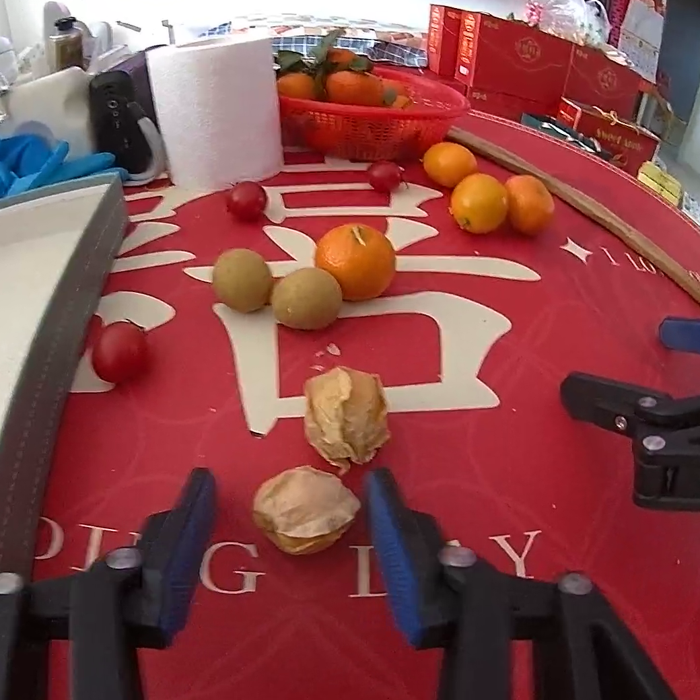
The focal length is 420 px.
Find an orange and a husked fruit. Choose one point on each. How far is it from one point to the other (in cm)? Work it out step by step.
Orange: at (356, 260), depth: about 16.1 cm
Husked fruit: at (304, 509), depth: about 10.4 cm
Offset in the image plane: about 8.4 cm
Depth offset = 16.1 - 10.4 = 5.7 cm
Straight-line distance = sqrt(offset in the image plane^2 + depth offset^2) = sqrt(8.4^2 + 5.7^2) = 10.2 cm
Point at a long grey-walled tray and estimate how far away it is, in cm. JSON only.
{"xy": [42, 388], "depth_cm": 13.2}
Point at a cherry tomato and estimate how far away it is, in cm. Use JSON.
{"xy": [121, 350], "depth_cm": 14.7}
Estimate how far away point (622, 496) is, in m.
0.118
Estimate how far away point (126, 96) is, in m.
0.225
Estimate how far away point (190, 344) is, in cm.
16.9
